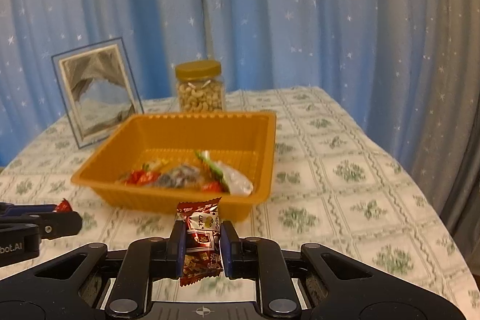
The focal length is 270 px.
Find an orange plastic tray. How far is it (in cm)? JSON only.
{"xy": [240, 139], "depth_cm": 46.4}
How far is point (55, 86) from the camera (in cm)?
86.9
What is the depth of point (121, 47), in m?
0.58
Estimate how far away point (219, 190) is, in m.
0.36
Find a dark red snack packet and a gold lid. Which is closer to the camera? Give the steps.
Dark red snack packet: pixel (200, 216), depth ~ 13.7 cm
Gold lid: pixel (198, 69), depth ~ 50.0 cm
Depths: 13.7 < 50.0
Closer: dark red snack packet
